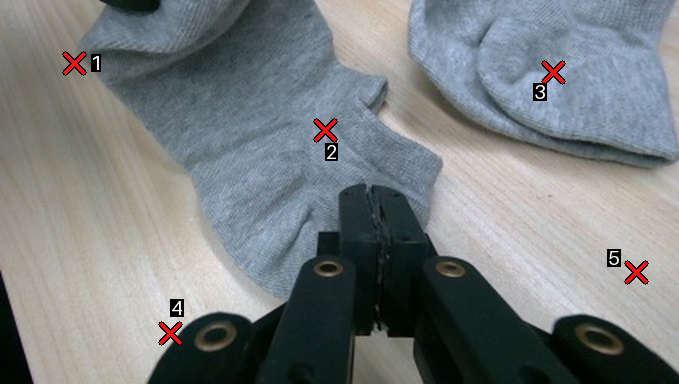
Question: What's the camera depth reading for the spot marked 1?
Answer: around 165 millimeters

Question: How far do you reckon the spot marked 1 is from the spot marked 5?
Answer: around 241 millimeters

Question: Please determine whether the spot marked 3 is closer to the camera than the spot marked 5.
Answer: no

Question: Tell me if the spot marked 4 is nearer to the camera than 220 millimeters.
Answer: yes

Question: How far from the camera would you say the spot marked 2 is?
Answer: around 116 millimeters

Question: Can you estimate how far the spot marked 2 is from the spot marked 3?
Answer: around 90 millimeters

